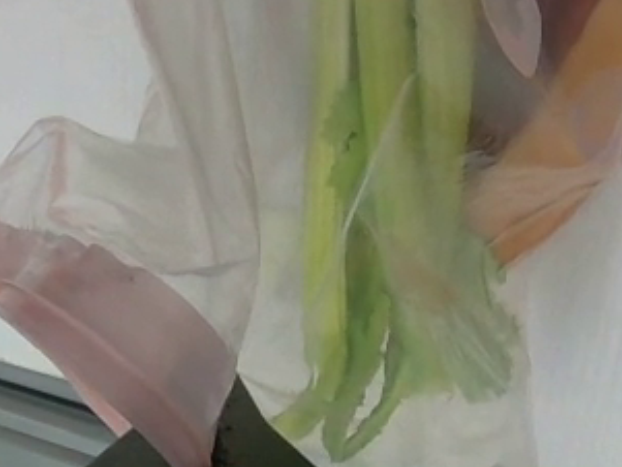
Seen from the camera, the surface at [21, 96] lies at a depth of 33.8 centimetres.
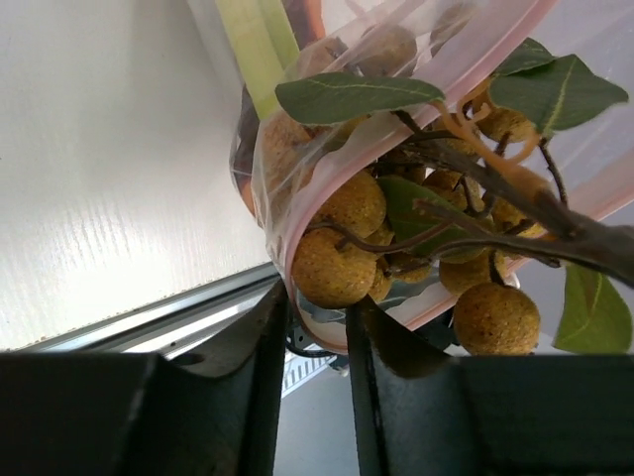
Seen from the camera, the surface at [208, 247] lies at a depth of 33.1 centimetres.
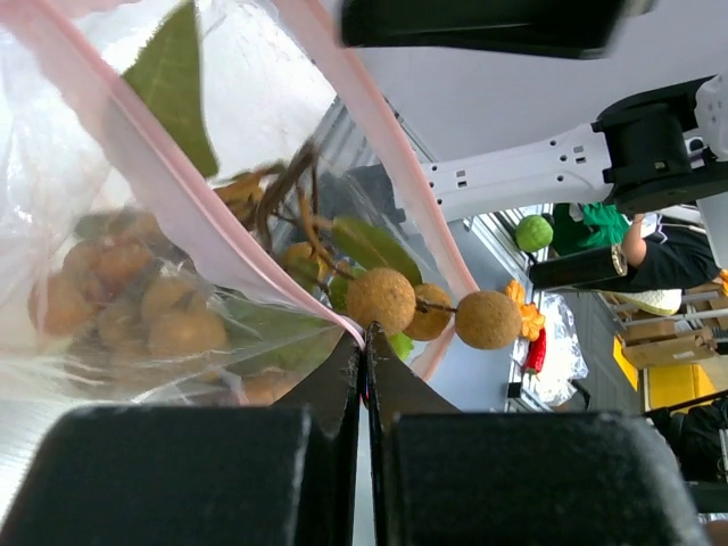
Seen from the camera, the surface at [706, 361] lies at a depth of 350.1 centimetres.
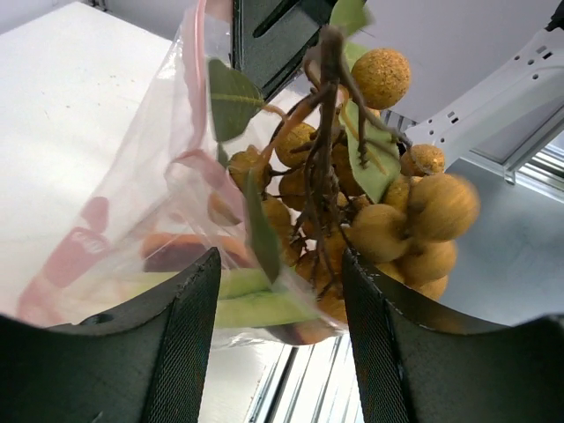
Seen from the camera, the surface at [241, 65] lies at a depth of 15.4 centimetres.
